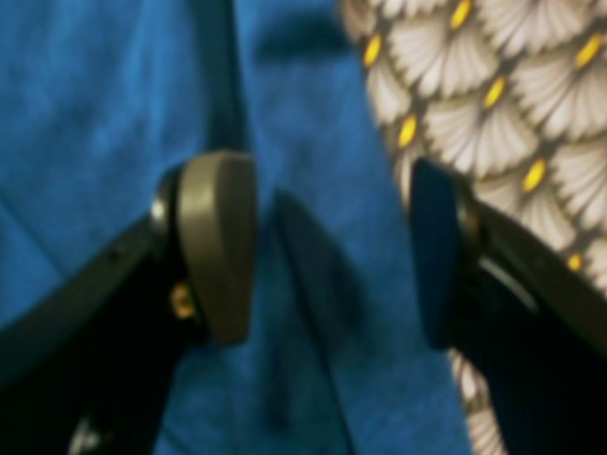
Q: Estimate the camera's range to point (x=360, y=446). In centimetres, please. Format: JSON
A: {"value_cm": 12.5}
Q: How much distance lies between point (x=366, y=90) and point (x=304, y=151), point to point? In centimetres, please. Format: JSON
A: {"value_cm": 2.6}
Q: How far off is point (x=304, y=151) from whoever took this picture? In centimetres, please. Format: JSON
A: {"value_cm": 13.4}
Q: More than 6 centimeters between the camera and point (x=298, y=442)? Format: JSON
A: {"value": true}
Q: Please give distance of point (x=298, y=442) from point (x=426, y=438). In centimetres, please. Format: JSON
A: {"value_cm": 3.6}
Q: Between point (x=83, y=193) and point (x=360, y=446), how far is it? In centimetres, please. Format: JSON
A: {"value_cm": 10.9}
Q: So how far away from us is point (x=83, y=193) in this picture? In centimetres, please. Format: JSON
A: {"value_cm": 14.0}
